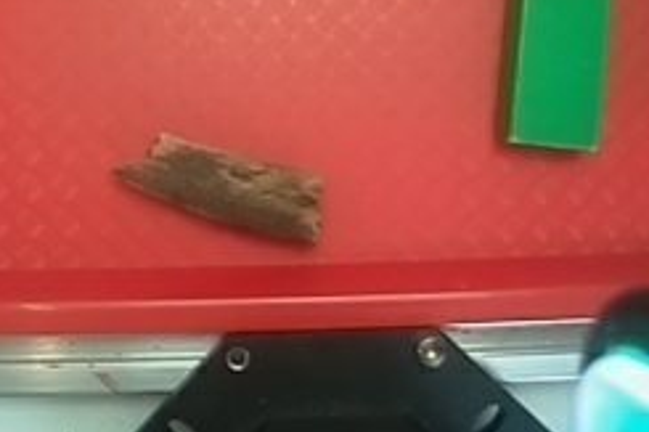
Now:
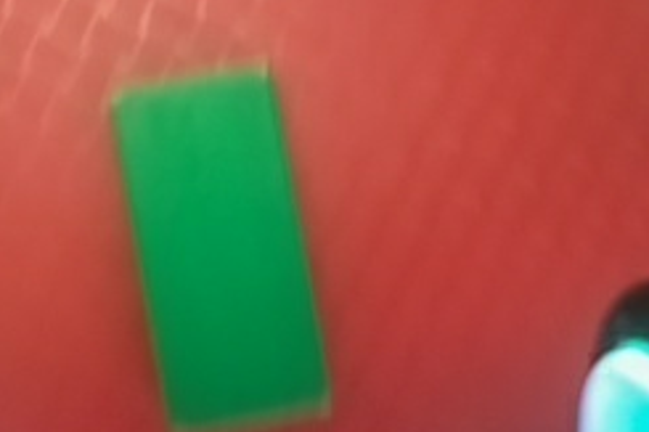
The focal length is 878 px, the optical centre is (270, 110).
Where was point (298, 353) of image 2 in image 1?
[582, 120]
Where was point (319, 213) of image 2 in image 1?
[604, 56]
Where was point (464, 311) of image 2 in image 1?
out of view
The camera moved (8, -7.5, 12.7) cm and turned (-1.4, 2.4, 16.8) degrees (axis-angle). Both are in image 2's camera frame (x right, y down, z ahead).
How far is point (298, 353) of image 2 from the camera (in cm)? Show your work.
In image 1: (582, 120)
Lens distortion: small
Without the rotation = (582, 120) rotated by (1.4, -2.4, -16.8) degrees = (529, 15)
Disparity in y = 15 - 353 = -338 px
Pixels from centre = 15 - 110 = -95 px
Depth = (focal length · move down - pixels from centre · move ahead) / disparity = (878 · (-7.5) - (-95) · 12.7) / (-338) = (-6585 - (-1206.5)) / (-338) = -5378.5 / (-338) = 15.9 cm
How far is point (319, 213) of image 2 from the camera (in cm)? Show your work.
In image 1: (604, 56)
Lens distortion: small
Without the rotation = (604, 56) rotated by (1.4, -2.4, -16.8) degrees = (532, -52)
Disparity in y = -52 - 213 = -265 px
Pixels from centre = -52 - 110 = -162 px
Depth = (focal length · move down - pixels from centre · move ahead) / disparity = (878 · (-7.5) - (-162) · 12.7) / (-265) = (-6585 - (-2057.4)) / (-265) = -4527.6 / (-265) = 17.1 cm
